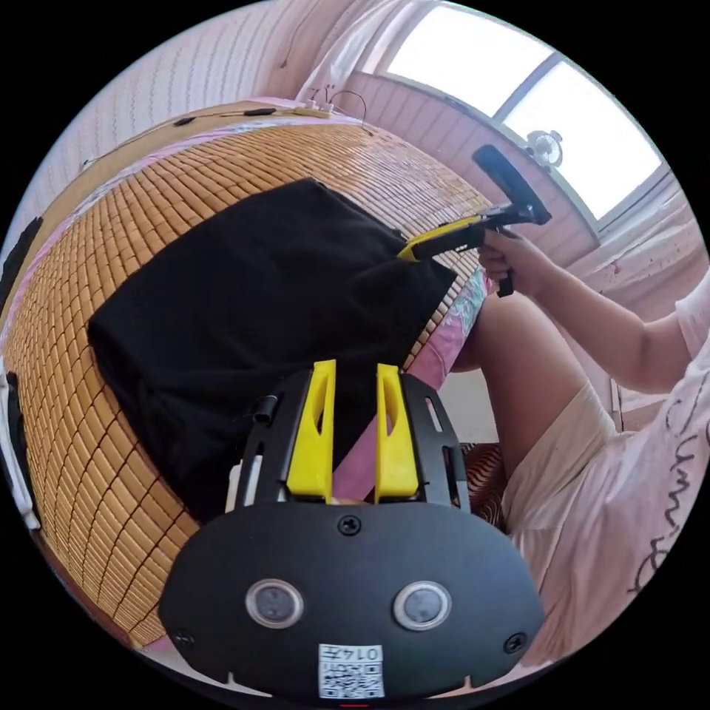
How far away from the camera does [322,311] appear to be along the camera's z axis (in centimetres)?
26.4

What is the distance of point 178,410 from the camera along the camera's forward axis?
0.175 metres

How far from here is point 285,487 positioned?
60 mm

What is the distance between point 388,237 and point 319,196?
159 millimetres

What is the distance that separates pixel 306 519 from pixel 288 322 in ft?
0.754

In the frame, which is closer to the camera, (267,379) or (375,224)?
(267,379)

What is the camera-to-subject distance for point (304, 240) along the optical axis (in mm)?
286

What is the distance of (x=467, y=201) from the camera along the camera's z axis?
24.98 inches

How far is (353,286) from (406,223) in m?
0.266

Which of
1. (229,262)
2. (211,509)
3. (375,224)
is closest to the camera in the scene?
(211,509)

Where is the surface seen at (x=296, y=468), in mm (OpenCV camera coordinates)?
(-21, 37, 65)

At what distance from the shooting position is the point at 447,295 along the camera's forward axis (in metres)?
0.366

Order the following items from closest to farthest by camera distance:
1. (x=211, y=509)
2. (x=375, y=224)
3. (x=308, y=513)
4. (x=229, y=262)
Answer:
(x=308, y=513) → (x=211, y=509) → (x=229, y=262) → (x=375, y=224)

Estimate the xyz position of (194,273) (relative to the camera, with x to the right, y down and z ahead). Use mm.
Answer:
(-225, -120, 217)

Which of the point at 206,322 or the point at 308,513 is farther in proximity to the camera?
the point at 206,322

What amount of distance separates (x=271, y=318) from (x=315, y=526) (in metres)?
0.237

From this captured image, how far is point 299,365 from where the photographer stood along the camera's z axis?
0.234 metres

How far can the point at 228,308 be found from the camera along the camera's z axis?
0.223m

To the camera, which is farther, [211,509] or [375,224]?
[375,224]

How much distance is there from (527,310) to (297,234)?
1.573 ft

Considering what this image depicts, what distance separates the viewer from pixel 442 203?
0.529 meters

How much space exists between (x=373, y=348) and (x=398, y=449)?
8.15 inches

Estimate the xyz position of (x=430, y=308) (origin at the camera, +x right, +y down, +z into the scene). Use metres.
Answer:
(0.123, -0.089, 0.332)
